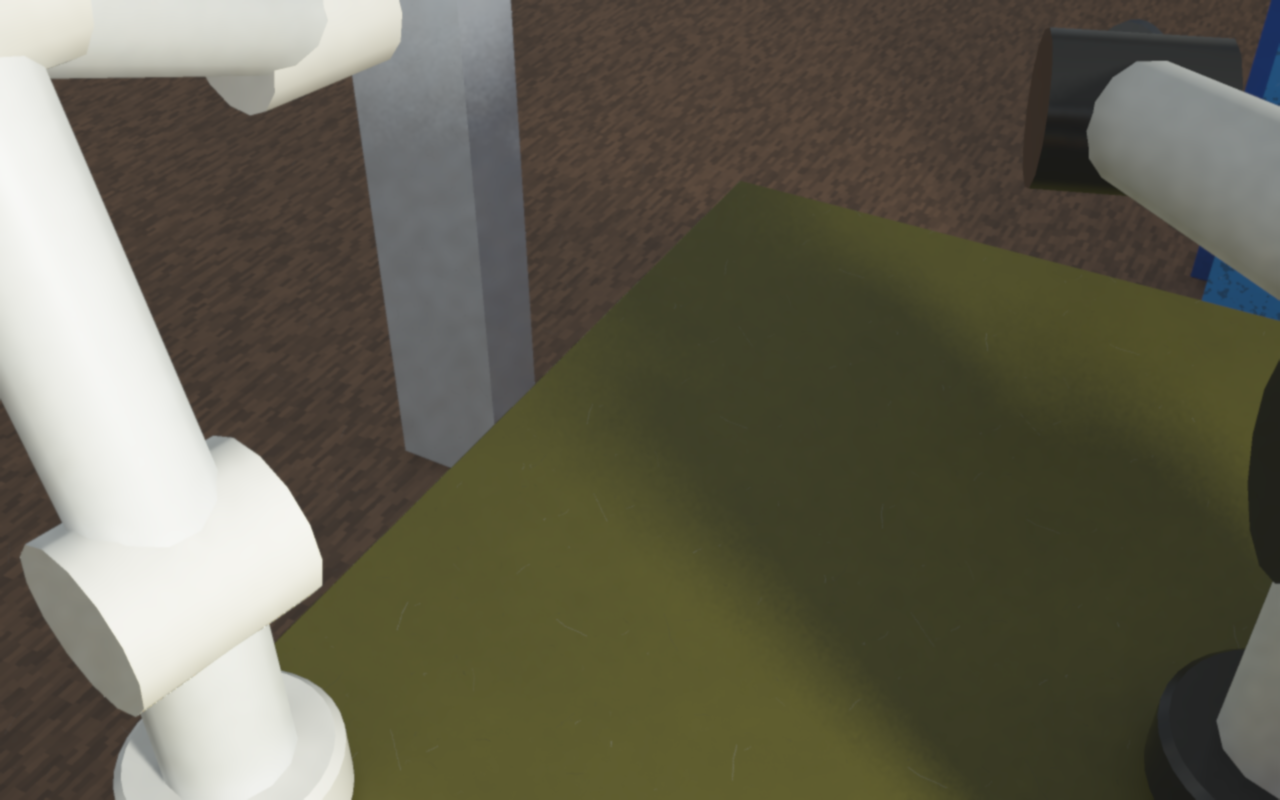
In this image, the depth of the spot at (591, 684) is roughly 658 millimetres.
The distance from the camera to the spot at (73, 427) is 458 millimetres.
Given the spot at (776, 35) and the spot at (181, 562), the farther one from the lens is the spot at (776, 35).
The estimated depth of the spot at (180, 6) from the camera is 528 millimetres.
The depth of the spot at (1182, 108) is 623 millimetres.
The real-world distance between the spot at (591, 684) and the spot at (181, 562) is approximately 237 millimetres.
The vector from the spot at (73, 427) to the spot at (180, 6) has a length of 177 millimetres.
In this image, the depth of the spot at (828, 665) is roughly 667 millimetres.
